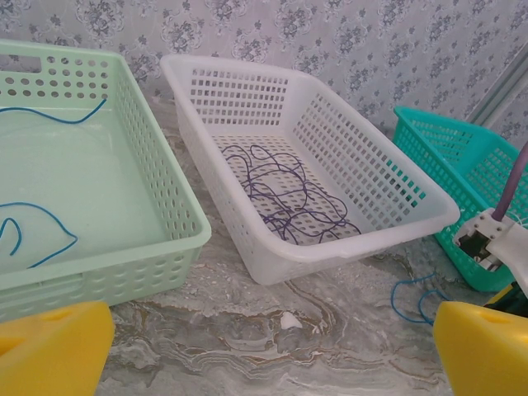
Prompt: Hey, the gripper's getting a bit close to the white basket near 244,103 — which way should it scoot sideways to line up?
Response: left

Prompt: In the camera image, which side of the hand is the light green basket near 105,172 on: right or left?
Response: left

Prompt: In the image, going from the white basket near 244,103 to the light green basket near 105,172, is the direction up or down?
Response: down

